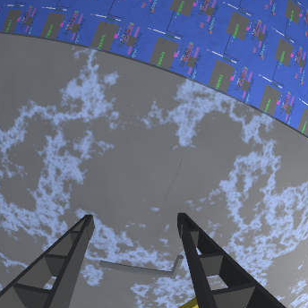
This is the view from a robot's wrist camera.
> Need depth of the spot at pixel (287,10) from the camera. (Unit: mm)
719 millimetres.
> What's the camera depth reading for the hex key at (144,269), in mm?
174 millimetres.
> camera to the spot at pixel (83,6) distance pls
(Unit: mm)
719 millimetres.
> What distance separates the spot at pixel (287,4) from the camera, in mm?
709 millimetres.
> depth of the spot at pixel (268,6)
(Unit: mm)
720 millimetres.
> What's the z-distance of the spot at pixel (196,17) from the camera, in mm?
745 millimetres.
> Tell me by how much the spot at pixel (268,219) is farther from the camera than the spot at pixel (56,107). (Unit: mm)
28 millimetres.
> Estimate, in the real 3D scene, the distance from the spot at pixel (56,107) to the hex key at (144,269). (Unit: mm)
160 millimetres.
